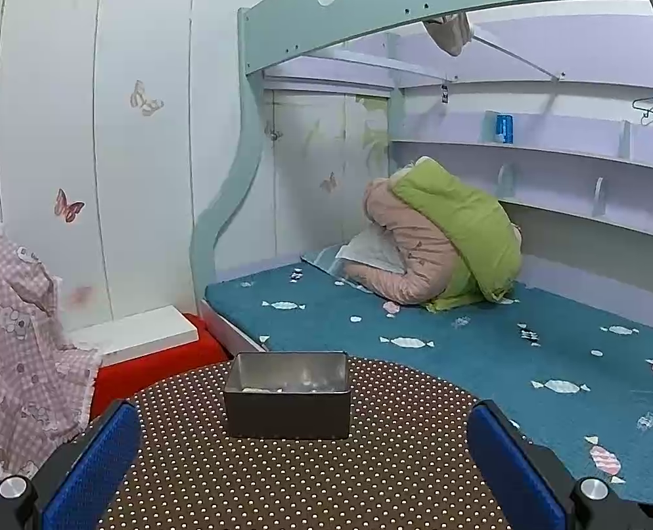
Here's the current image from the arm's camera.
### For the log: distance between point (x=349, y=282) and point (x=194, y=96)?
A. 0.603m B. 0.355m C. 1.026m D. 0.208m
C. 1.026m

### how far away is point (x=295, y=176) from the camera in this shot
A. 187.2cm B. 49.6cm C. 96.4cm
A. 187.2cm

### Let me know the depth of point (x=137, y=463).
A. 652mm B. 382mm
B. 382mm

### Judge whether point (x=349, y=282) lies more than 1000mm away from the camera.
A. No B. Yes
B. Yes

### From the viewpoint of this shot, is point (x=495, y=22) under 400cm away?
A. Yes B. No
A. Yes

